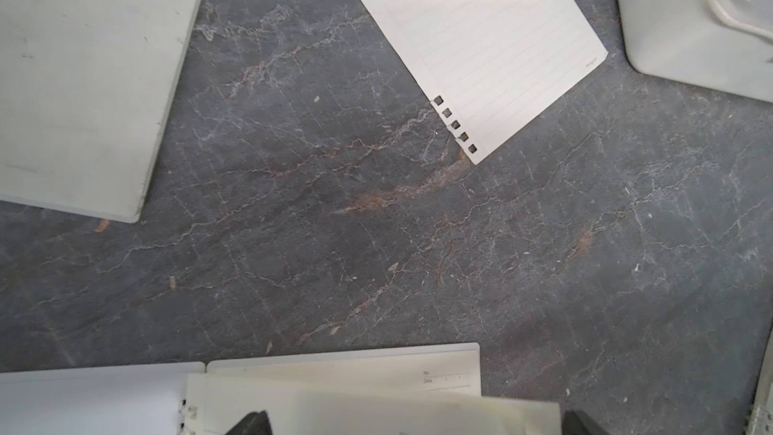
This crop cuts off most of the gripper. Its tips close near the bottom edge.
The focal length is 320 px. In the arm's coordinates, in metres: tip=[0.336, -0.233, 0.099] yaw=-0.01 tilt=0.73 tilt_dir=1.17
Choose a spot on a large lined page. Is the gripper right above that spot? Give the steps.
Large lined page: at (496, 51)
Where the gripper would land: (357, 383)
Offset right in the picture ≈ 0.096 m
Offset up in the picture ≈ 0.216 m
Picture right, in the arm's axes = (cos(yaw), sin(yaw)) = (cos(-0.01), sin(-0.01)) = (1.000, -0.010)
Picture up, in the arm's axes = (-sin(yaw), cos(yaw)) = (0.010, 1.000)
Move = offset right * picture right + offset up * picture up = 0.096 * (1.000, -0.010) + 0.216 * (0.010, 1.000) = (0.098, 0.215) m
New position = tip + move = (0.336, -0.233) + (0.098, 0.215) = (0.434, -0.018) m
Length of the move = sqrt(0.098^2 + 0.215^2) = 0.236 m
Lined up (within 0.02 m)? 0.236 >= 0.02, so no
